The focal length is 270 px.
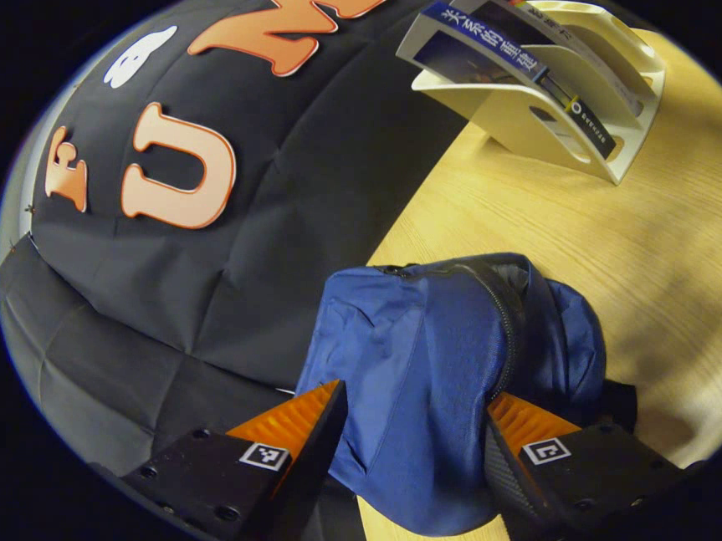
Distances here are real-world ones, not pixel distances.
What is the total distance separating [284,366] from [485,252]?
713 mm

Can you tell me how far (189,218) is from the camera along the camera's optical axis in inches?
21.70

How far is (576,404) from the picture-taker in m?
0.118

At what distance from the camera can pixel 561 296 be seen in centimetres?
17.4

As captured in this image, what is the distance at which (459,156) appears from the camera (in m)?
0.485

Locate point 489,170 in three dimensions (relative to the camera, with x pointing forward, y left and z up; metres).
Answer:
(0.375, -0.205, 0.187)

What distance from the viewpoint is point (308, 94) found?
0.437m

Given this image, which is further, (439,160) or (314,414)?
(439,160)

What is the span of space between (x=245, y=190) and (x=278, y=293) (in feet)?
1.064

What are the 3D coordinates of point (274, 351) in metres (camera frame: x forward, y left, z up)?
(0.754, 0.267, -0.277)

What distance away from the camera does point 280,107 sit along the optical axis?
44.0cm

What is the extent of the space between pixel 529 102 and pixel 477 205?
0.238 meters

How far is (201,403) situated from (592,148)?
935 mm

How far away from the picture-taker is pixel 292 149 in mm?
511

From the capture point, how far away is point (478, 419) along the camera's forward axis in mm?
97

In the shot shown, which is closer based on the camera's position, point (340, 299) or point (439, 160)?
point (340, 299)
